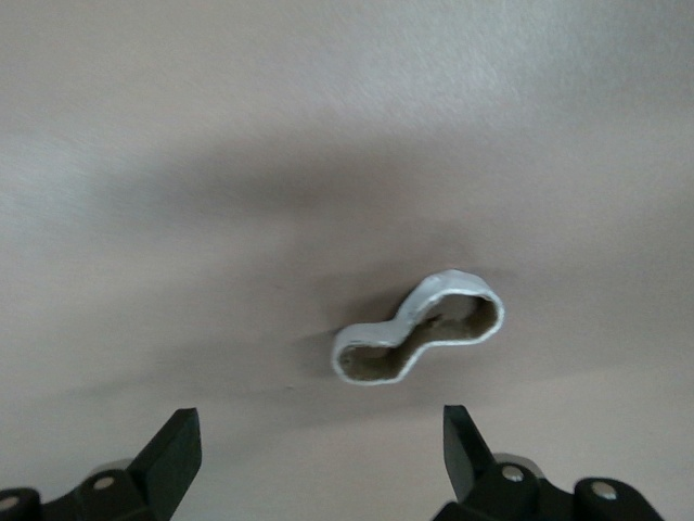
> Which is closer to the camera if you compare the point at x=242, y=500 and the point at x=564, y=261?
the point at x=564, y=261
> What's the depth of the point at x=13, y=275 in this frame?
0.175 meters
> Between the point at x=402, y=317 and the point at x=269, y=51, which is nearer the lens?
the point at x=269, y=51
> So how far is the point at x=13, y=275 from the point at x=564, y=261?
0.223 meters
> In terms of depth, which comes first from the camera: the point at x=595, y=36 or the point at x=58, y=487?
the point at x=595, y=36
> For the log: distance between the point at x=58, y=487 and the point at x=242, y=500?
0.096 meters
